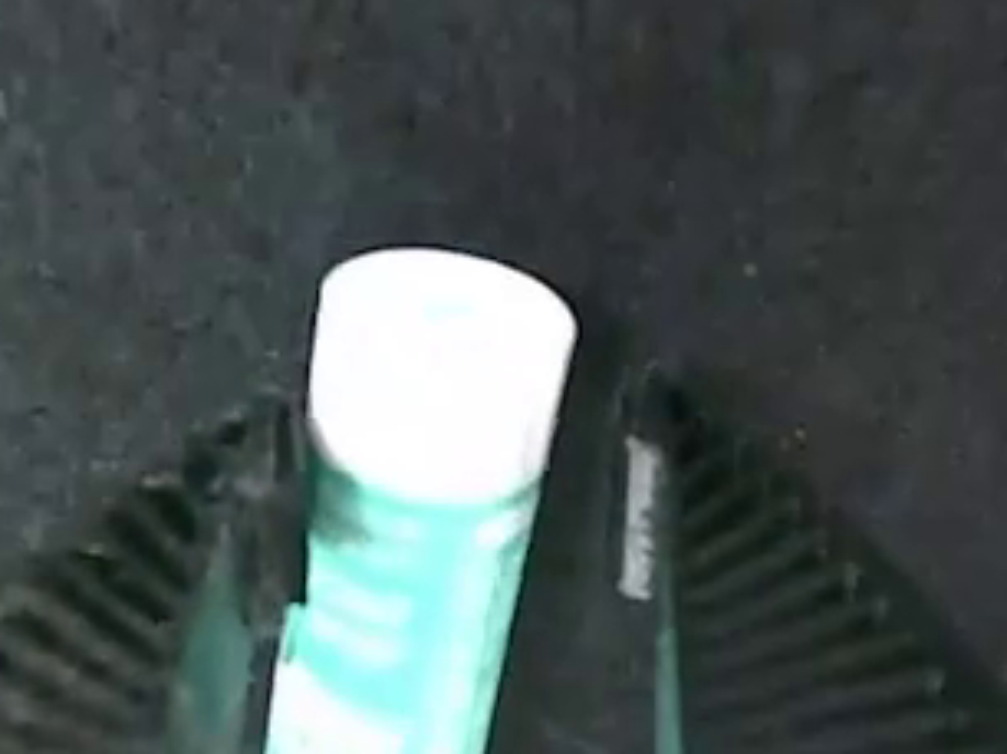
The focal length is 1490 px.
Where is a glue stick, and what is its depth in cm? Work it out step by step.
Pixel: (396, 623)
Opposite edges: (281, 641), (500, 670)
Size in the image = √((500 − 281)² + (670 − 641)²) = 221 px
True size ≈ 1.9 cm
Distance = focal length × true size ÷ size in the image = 1490 × 1.9 ÷ 221 = 12.8 cm
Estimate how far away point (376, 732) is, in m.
0.13
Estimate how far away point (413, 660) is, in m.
0.12
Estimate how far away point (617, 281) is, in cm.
12.3
